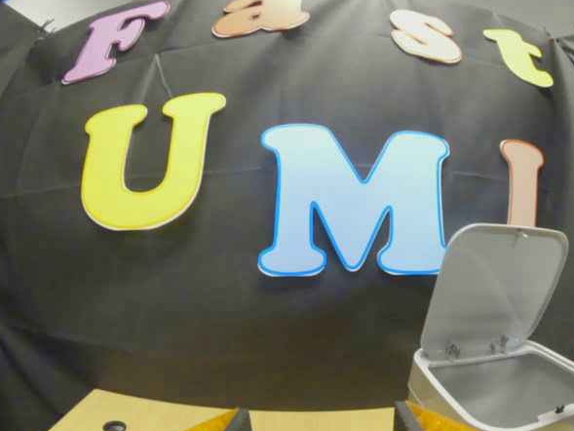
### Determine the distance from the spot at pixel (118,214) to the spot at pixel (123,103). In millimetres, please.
350 millimetres

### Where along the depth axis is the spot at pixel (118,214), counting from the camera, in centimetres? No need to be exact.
67 centimetres

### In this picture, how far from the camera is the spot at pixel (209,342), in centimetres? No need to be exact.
60 centimetres

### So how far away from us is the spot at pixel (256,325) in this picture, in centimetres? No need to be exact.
60 centimetres

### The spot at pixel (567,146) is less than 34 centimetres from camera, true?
nope

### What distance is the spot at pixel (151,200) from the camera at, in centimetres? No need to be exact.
66 centimetres

